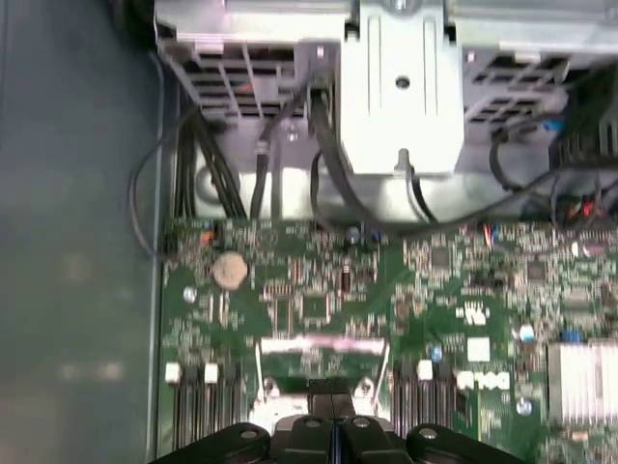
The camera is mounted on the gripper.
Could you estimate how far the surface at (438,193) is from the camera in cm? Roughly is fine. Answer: 24
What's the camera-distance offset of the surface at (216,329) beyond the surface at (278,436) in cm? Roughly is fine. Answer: 12
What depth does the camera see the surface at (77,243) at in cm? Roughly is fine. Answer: 14
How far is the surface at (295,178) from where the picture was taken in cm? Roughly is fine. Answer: 24
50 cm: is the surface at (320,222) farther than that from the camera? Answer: No.
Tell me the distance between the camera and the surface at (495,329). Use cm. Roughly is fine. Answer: 22
